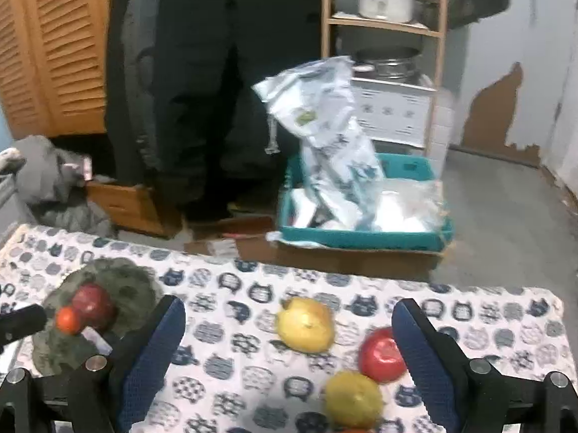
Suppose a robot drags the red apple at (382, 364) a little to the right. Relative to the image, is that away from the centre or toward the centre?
Away from the centre
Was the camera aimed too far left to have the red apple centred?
Yes
